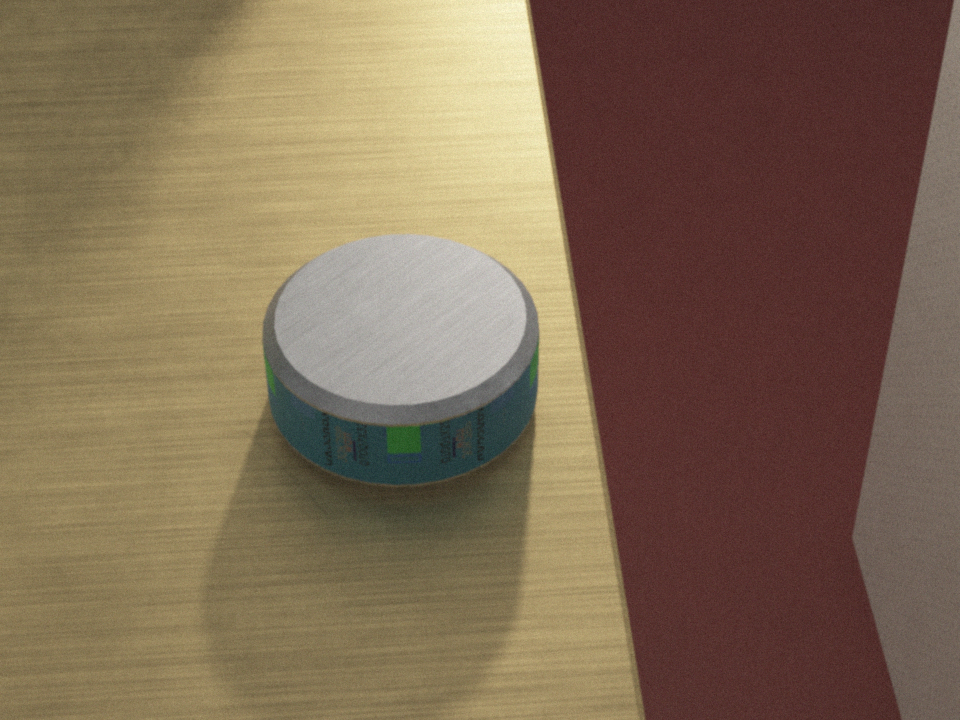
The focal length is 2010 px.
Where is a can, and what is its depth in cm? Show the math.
Position in the image: (401, 360)
Edge pixels: (264, 360), (538, 360)
Span in the image = 538 - 264 = 274 px
Real span ≈ 8.3 cm
Distance = focal length · real span / span in the image = 2010 · 8.3 / 274 = 60.9 cm
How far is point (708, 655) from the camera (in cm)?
159.4
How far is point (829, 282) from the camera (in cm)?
191.3
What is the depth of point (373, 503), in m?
0.607
